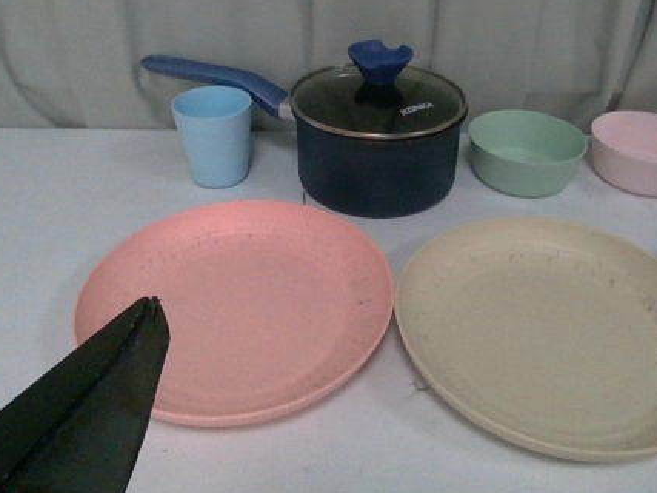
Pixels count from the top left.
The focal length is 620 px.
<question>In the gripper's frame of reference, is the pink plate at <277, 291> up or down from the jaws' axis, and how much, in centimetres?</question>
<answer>For the arm to point straight at the pink plate at <277, 291>, its up/down shift in the gripper's frame is 24.9 cm down.</answer>
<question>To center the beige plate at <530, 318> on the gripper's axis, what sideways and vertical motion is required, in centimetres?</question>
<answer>12.6 cm right and 24.8 cm down should do it.</answer>
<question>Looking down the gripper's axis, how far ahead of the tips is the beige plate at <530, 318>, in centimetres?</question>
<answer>Roughly 26.0 cm.</answer>
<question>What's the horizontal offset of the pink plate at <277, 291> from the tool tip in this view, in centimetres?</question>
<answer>6.2 cm left or so.</answer>
